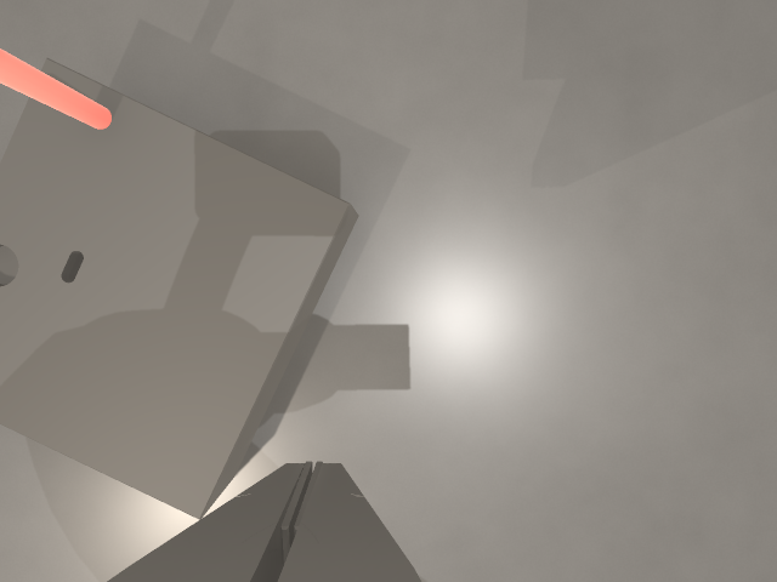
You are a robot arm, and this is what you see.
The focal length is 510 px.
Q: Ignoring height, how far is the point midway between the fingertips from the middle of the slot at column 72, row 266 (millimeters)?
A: 114 millimeters.
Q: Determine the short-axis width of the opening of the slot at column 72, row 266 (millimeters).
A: 5 millimeters.
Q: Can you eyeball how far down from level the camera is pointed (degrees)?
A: 88 degrees.
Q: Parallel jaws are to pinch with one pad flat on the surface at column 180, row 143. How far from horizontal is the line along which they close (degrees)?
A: 90 degrees.
